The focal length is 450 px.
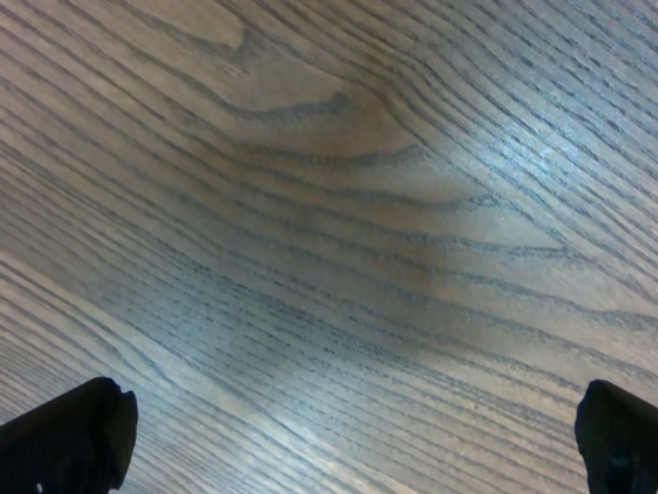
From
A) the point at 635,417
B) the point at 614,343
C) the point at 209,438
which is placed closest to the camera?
the point at 635,417

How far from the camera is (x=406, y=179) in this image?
6.06 inches

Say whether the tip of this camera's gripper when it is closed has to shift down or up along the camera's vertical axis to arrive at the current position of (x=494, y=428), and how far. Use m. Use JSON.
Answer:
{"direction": "down", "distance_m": 0.040}

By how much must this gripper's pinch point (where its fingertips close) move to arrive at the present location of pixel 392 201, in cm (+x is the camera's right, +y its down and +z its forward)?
(2.1, -5.0, 6.1)

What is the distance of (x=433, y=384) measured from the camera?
0.574ft

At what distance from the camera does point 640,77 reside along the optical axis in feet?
0.45

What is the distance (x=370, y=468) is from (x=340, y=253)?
0.10m

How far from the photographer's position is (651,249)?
5.97 inches

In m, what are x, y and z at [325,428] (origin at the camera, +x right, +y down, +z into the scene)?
(-0.001, 0.076, 0.185)

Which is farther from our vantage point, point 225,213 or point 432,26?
point 225,213

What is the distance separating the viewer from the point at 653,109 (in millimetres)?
140

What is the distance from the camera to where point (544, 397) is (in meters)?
0.17

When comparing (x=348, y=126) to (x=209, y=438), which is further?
(x=209, y=438)

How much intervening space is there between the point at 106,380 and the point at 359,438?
12.0 centimetres

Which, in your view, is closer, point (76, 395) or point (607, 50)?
point (76, 395)

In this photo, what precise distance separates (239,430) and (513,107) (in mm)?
165

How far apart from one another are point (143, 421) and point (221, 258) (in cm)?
8.6

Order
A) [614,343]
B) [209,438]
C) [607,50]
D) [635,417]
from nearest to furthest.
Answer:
[635,417], [607,50], [614,343], [209,438]

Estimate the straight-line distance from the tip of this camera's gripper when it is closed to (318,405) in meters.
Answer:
0.09

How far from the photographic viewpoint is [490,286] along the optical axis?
0.16 meters

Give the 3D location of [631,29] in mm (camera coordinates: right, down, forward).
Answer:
(94, -67, 134)

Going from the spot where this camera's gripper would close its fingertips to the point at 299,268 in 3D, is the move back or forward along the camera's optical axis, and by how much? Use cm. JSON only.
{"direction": "forward", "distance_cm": 7.2}

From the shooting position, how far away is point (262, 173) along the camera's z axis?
0.520 feet

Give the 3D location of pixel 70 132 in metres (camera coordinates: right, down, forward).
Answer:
(-0.093, -0.041, 0.161)

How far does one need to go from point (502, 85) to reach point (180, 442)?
19.1 centimetres

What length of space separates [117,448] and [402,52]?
0.14 meters

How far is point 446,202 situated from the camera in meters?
0.15
